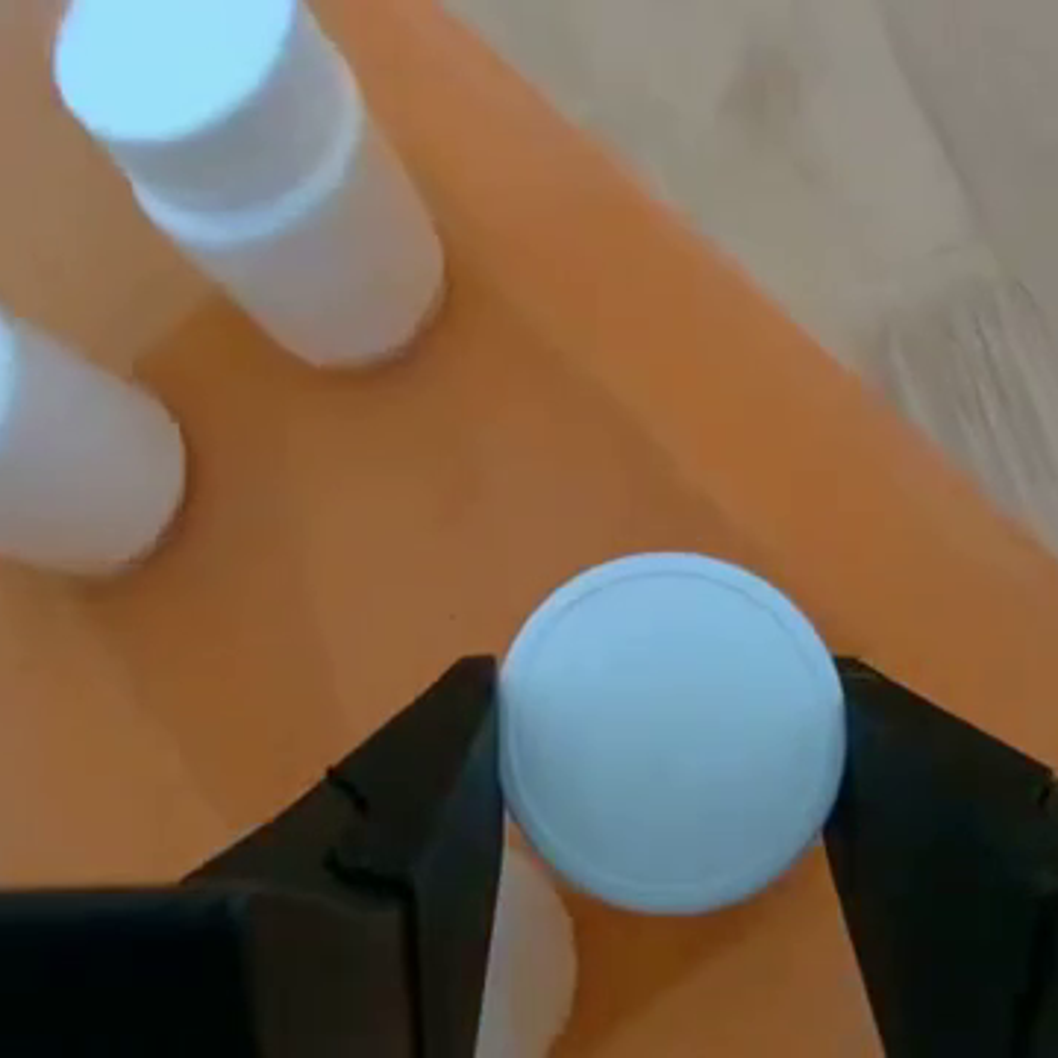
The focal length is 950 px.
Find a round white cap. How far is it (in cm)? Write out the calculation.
Location: (668, 692)
Edge pixels: (673, 556), (673, 912)
Size in the image = 912 − 556 = 356 px
Real size ≈ 3.5 cm
Depth = focal length × real size / size in the image = 950 × 3.5 / 356 = 9.3 cm
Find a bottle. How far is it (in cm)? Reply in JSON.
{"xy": [207, 83], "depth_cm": 12.8}
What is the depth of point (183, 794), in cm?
17.3
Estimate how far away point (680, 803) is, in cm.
9.3
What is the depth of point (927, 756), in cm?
7.7
